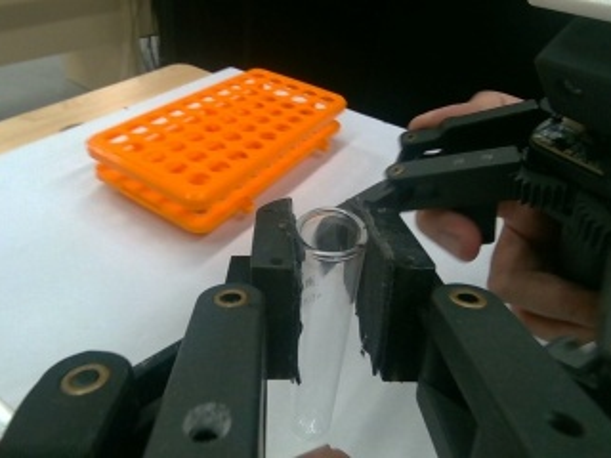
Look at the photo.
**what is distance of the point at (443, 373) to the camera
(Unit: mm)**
78 millimetres

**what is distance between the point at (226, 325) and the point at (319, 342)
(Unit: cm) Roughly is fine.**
4 centimetres

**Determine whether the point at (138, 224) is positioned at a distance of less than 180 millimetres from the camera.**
no

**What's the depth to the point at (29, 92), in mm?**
1875 millimetres

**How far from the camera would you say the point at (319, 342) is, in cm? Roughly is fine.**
10 centimetres

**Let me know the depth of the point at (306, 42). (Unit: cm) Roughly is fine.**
119 centimetres

